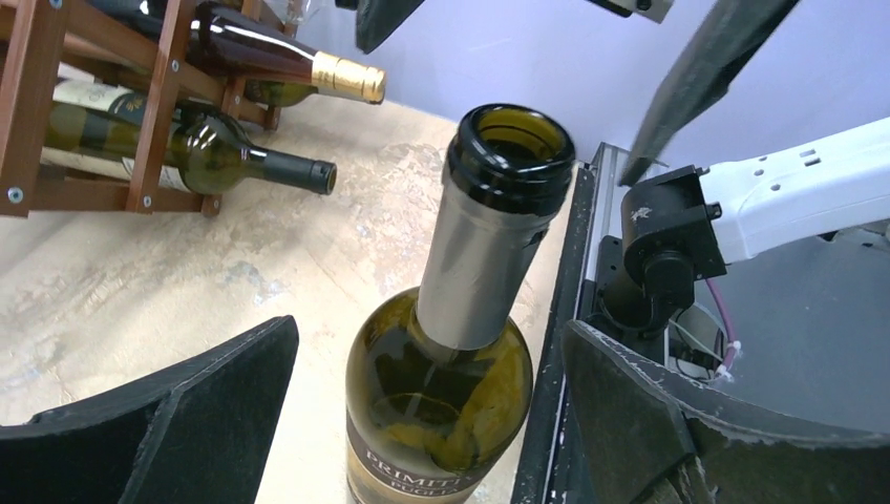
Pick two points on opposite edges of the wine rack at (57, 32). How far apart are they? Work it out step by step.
True size ≈ 12.3 cm
Opposite edges: (139, 34), (139, 212)
Size in the image = 212 - 34 = 178 px
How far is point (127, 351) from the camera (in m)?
0.34
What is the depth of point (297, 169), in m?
0.39
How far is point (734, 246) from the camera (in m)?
0.32
